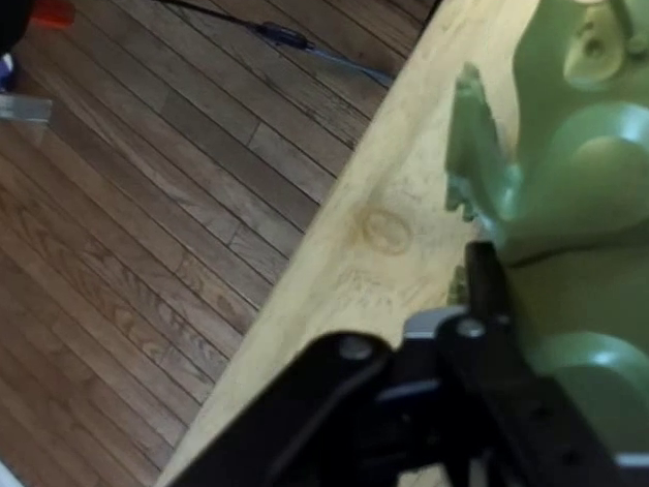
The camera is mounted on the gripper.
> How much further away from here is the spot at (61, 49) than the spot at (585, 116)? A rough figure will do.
50 in
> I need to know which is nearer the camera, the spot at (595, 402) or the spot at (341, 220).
the spot at (595, 402)
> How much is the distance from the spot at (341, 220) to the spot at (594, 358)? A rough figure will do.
4 in
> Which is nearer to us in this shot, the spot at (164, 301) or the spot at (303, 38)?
the spot at (303, 38)
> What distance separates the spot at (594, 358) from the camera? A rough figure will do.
5 in
